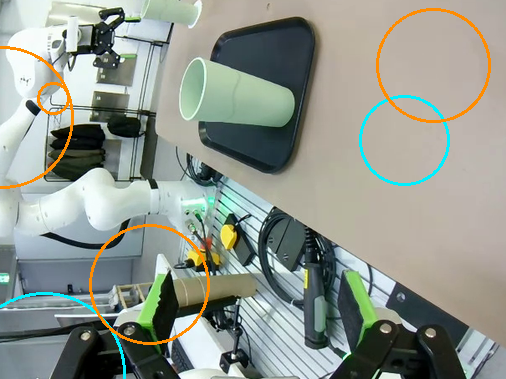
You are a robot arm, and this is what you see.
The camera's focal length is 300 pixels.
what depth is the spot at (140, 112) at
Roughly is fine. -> It's roughly 4.0 metres from the lens.
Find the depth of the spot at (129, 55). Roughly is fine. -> That's 3.7 metres.
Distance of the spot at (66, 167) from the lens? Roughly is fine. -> That's 3.5 metres.
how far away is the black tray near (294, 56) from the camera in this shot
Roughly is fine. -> Depth: 0.5 metres.
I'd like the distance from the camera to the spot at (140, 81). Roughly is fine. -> Estimated at 3.9 metres.
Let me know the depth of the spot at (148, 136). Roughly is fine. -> The spot at (148, 136) sits about 4.1 metres away.
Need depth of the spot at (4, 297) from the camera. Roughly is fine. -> It's roughly 2.8 metres from the lens.
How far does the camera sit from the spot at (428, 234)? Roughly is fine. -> Around 0.3 metres.
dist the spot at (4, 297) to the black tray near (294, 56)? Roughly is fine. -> 4.3 metres
